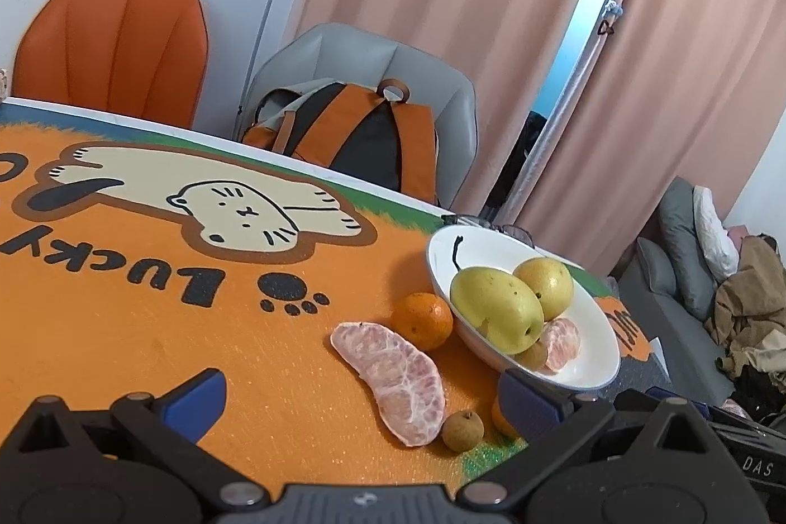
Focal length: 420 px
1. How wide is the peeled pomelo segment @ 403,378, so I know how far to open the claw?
42 mm.
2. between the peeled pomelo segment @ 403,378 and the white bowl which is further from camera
The white bowl.
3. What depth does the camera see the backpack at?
708 mm.
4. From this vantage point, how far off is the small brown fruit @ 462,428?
225 mm.
